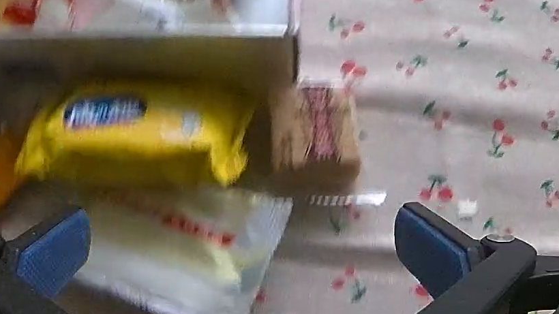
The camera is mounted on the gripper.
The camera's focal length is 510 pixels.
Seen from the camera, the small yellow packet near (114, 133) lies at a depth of 18.5 cm.
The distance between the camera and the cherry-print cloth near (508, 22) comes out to 24.2 cm.
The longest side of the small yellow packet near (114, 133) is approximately 8.7 cm.
